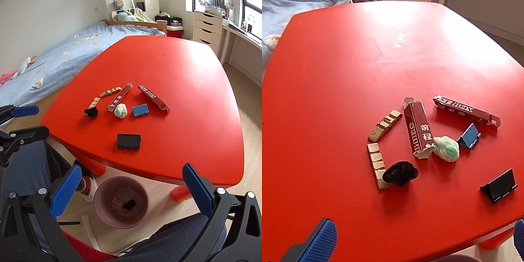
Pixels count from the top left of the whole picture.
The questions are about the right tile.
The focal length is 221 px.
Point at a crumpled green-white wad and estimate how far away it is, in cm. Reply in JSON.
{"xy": [446, 148], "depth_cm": 23.9}
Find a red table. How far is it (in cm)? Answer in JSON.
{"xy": [358, 69], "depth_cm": 33.1}
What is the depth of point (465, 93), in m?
0.33
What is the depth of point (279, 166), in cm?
21.0
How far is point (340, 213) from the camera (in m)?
0.20
